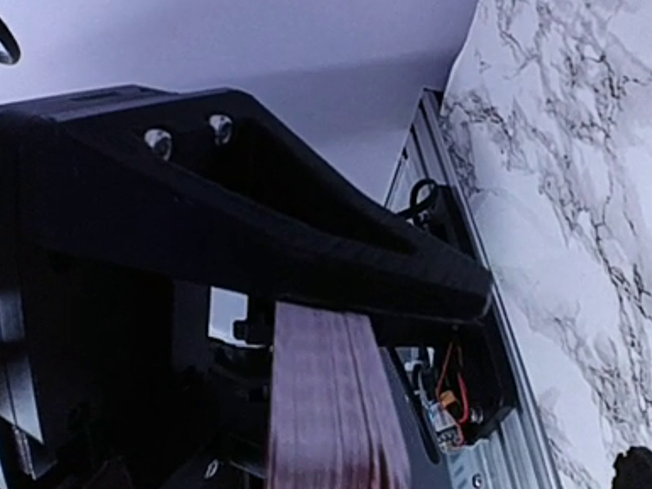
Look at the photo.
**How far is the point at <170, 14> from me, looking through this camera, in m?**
0.468 metres

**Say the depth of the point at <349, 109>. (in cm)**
56.2 centimetres

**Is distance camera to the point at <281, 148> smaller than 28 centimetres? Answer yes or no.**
yes

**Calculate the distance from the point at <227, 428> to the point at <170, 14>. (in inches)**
16.3 inches

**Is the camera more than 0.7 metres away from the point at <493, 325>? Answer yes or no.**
no

